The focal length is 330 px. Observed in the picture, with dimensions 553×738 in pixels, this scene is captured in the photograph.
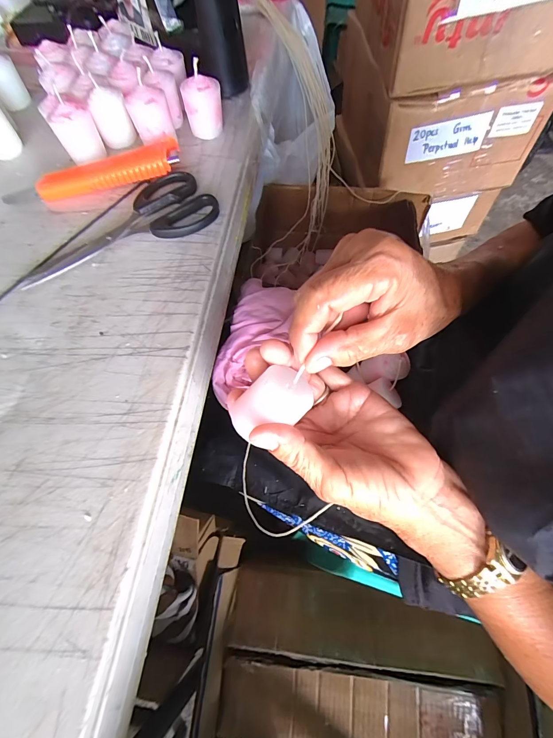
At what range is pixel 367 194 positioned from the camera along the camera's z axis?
62.9cm

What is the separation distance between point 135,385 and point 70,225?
0.609ft

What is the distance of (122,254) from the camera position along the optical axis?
11.04 inches

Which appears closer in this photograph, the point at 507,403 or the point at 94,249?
the point at 507,403

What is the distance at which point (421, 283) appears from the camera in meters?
0.17

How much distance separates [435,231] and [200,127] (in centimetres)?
73.1

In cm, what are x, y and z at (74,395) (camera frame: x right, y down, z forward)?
(-13.9, 1.8, 22.4)

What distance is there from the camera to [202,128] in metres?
0.34

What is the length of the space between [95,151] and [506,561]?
0.49 metres

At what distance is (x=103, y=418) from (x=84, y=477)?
3.8cm

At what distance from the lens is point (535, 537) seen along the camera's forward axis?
16.3cm

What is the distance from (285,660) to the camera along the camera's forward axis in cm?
51.4

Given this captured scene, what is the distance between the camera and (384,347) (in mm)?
184

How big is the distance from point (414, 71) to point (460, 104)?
113mm

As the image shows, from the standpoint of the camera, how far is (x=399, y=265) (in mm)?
163

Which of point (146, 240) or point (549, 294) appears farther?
point (146, 240)

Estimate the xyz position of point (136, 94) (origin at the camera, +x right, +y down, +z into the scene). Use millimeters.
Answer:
(-132, -259, 307)

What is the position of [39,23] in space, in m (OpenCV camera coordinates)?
(-0.320, -0.465, 0.440)

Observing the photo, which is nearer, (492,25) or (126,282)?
(126,282)

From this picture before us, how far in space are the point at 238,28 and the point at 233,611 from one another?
0.81 m

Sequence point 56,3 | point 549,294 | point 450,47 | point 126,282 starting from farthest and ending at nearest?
point 450,47
point 56,3
point 126,282
point 549,294

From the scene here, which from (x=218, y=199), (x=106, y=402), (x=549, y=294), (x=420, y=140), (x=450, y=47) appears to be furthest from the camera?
(x=420, y=140)

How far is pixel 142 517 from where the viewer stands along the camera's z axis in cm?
19.0
